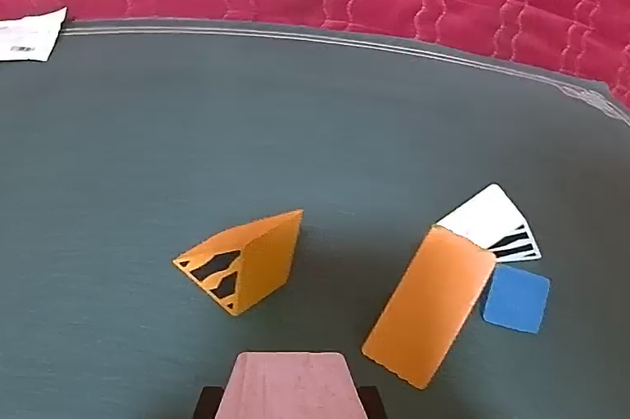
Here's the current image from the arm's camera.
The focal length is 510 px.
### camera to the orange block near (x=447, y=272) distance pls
Approximately 187 mm

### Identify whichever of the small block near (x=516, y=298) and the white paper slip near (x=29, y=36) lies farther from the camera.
The white paper slip

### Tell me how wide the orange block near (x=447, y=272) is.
Approximately 30 mm

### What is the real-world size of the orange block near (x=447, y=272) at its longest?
Approximately 58 mm

